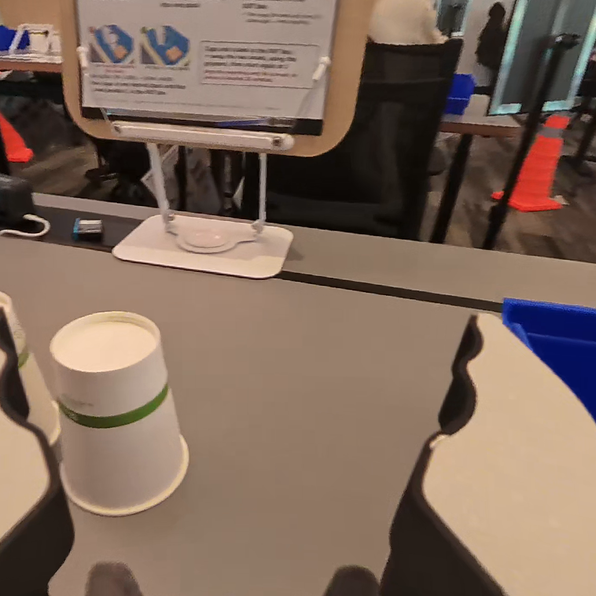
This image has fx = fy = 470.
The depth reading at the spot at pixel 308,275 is 599 mm.
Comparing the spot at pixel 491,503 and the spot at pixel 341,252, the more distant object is the spot at pixel 341,252.
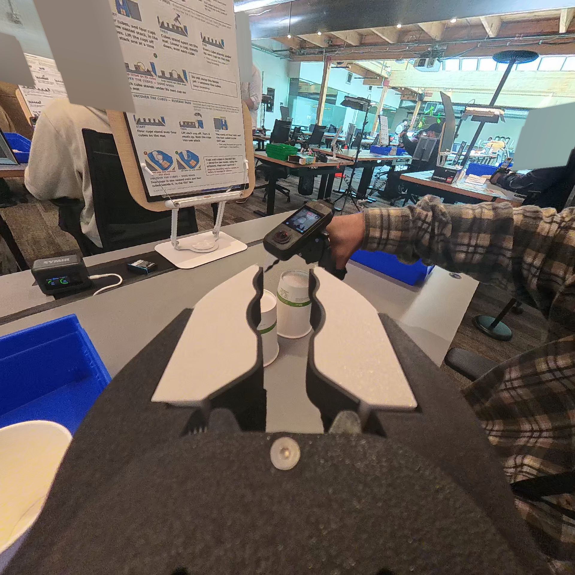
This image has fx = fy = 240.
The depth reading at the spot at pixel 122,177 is 1000 mm.
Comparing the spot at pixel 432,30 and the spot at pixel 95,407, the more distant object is the spot at pixel 432,30.
